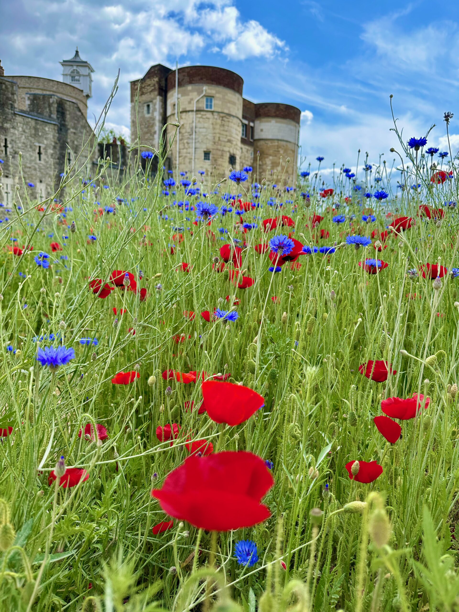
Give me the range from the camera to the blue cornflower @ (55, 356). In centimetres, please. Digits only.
53

